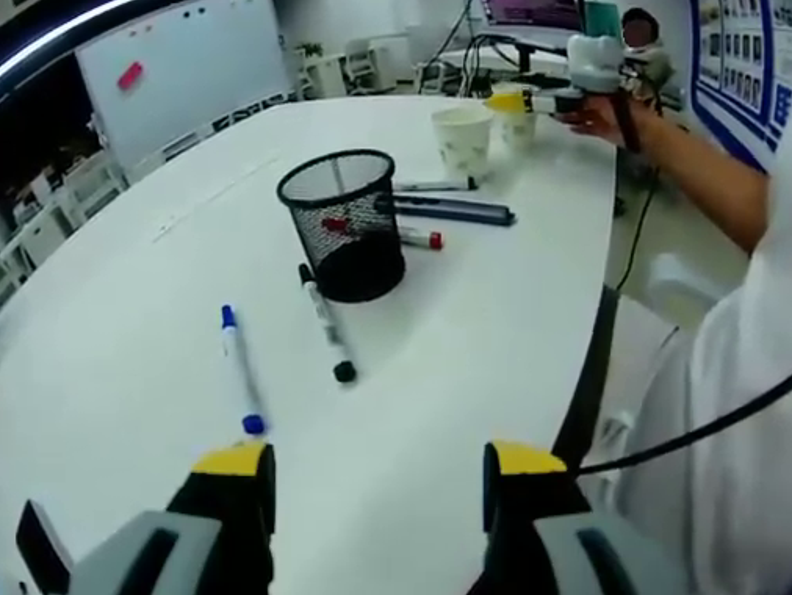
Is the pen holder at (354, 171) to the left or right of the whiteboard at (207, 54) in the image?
right
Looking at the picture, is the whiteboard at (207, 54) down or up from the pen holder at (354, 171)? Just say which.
up
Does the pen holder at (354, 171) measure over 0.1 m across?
no
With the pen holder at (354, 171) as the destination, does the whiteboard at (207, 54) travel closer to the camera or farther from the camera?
closer
